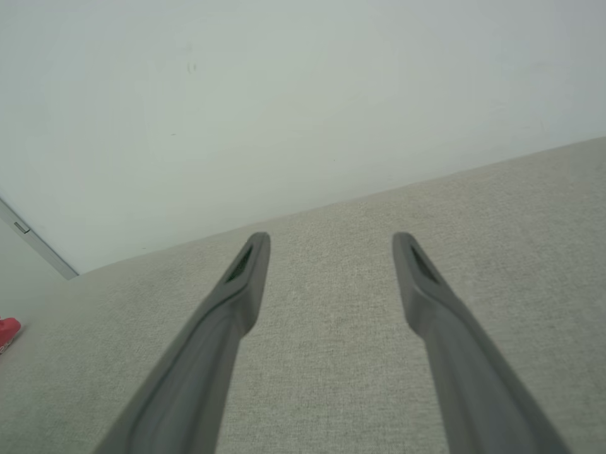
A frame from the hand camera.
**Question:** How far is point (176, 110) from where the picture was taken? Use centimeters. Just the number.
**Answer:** 59.2

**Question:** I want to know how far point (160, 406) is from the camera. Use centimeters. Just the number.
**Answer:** 5.7

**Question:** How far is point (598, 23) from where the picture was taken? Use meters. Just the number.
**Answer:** 0.397

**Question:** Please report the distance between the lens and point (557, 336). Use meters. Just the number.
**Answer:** 0.184

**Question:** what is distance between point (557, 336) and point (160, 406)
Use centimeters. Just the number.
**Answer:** 23.2

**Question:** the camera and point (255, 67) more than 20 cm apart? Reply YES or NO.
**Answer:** YES

